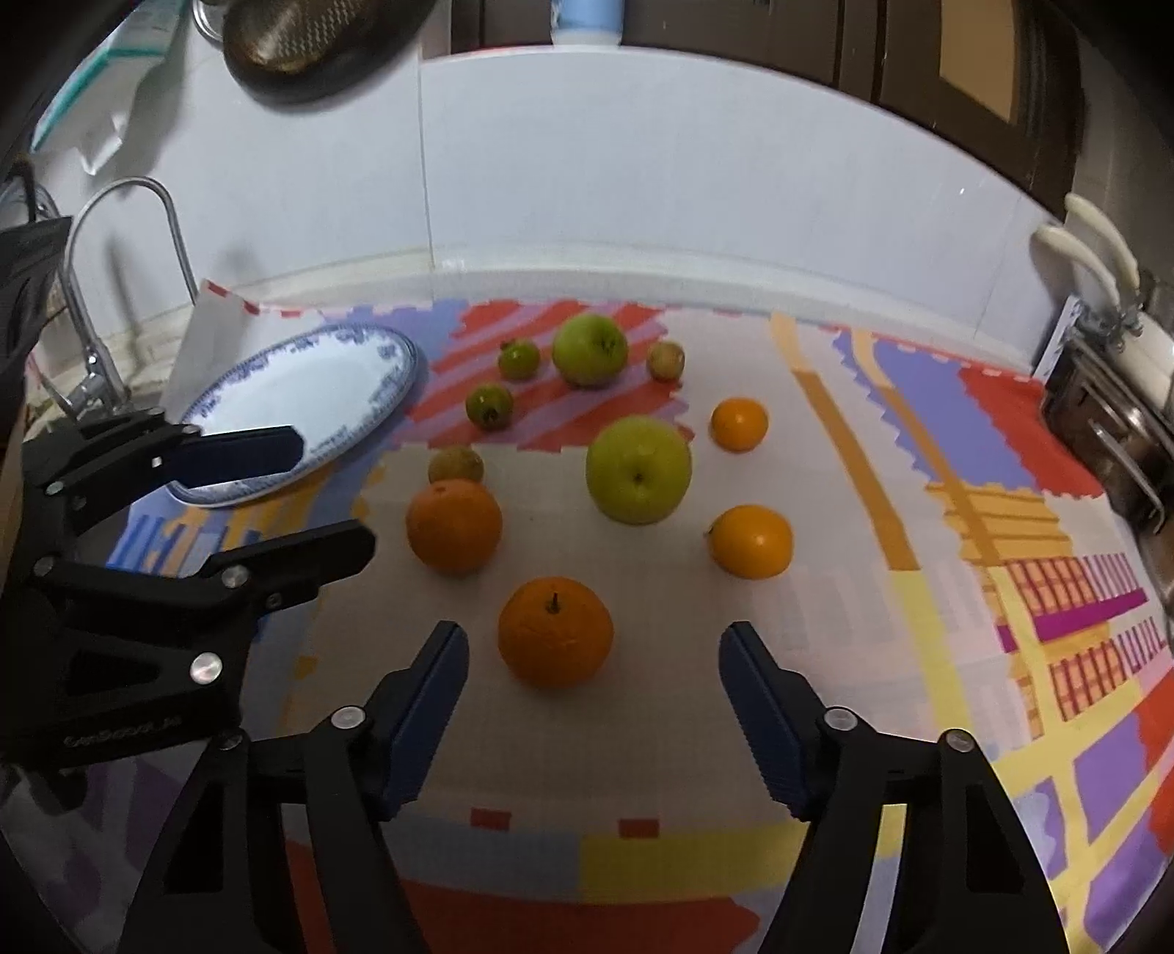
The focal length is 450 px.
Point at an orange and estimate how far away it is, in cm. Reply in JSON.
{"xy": [556, 630], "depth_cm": 14.2}
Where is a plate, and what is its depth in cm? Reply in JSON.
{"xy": [332, 382], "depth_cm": 29.4}
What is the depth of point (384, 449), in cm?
24.7
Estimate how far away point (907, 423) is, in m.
0.29
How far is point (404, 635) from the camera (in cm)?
17.0
